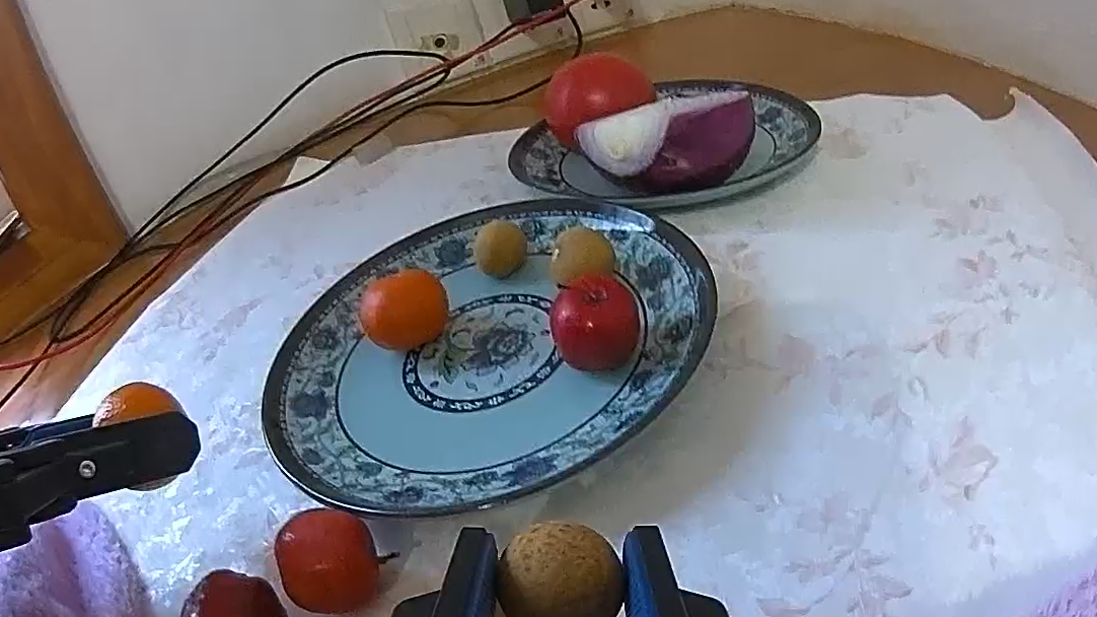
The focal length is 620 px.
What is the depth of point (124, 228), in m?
0.512
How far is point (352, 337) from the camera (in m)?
0.261
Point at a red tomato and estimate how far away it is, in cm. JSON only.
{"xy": [598, 85], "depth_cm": 31.7}
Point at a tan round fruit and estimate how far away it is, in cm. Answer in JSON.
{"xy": [559, 571], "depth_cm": 10.9}
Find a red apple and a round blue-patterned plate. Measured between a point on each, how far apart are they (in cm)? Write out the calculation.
Red apple: pixel (592, 315), depth ~ 19.7 cm
Round blue-patterned plate: pixel (473, 420), depth ~ 21.0 cm
Offset across the image ~ 5.2 cm
Depth offset = 21.0 - 19.7 = 1.3 cm
Total distance = sqrt(offset across the image**2 + depth offset**2) = sqrt(5.2**2 + 1.3**2) = 5.4 cm
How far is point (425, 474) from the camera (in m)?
0.195
